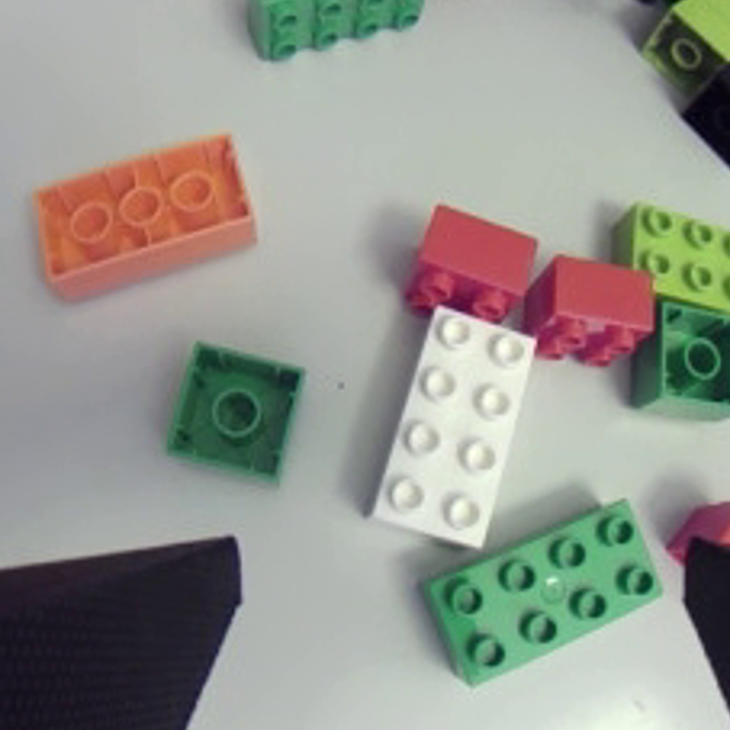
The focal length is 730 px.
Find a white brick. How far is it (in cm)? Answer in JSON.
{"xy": [442, 483], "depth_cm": 19.6}
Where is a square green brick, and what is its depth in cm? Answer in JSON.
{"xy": [233, 416], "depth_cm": 19.3}
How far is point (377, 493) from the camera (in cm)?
21.0
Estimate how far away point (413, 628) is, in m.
0.20
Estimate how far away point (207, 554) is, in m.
0.10
